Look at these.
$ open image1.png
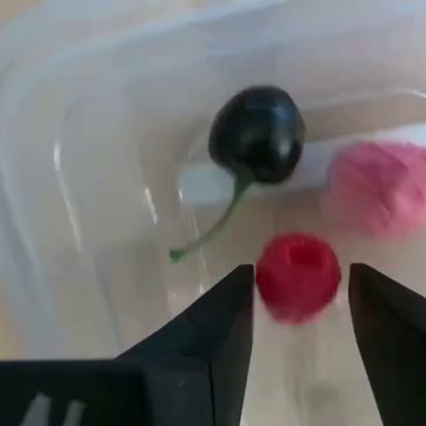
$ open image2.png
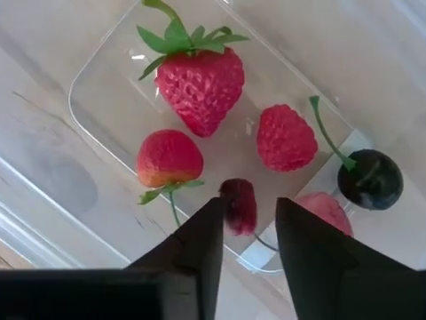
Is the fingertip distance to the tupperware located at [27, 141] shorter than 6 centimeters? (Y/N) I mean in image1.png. N
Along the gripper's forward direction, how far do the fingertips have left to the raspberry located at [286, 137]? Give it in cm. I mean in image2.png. 1.2 centimeters
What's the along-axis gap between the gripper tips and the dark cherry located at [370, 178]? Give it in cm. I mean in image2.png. 1.2 centimeters
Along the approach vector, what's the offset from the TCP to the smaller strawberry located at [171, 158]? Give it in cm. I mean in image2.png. 0.7 centimeters
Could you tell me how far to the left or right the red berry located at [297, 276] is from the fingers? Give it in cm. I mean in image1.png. Left: 0.2 centimeters
